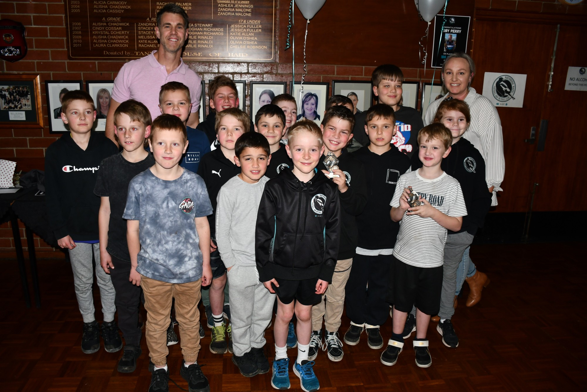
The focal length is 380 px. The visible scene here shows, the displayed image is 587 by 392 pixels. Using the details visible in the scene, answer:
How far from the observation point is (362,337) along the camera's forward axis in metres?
2.89

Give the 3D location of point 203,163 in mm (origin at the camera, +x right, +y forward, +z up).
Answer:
(-613, 2568, 223)

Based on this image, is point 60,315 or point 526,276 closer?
point 60,315

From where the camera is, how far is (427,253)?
244 cm

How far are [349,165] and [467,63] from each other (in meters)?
1.46

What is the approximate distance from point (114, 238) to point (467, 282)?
298 cm

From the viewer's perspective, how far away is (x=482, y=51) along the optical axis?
455 centimetres

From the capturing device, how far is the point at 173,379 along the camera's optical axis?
7.85 ft

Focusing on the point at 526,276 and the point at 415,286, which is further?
the point at 526,276

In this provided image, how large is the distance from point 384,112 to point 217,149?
117cm

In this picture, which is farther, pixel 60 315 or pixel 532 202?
pixel 532 202

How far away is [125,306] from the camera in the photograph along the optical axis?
2467mm

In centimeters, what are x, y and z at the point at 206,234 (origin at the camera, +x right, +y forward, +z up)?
(-51, 224, -23)

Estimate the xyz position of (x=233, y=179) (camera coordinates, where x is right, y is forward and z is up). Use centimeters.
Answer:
(-36, 229, 10)

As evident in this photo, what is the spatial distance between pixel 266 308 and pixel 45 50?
3609 mm

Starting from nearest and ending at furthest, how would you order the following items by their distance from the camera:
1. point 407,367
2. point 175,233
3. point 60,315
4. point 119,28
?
1. point 175,233
2. point 407,367
3. point 60,315
4. point 119,28

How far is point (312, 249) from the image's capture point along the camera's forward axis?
218 cm

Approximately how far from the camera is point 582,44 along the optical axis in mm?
4750

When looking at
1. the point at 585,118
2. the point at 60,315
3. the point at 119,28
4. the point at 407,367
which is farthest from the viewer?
the point at 585,118

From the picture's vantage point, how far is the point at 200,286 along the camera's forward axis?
2289mm

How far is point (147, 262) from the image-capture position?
2.17 m

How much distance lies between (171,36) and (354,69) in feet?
6.81

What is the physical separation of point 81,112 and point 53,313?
1.75 meters
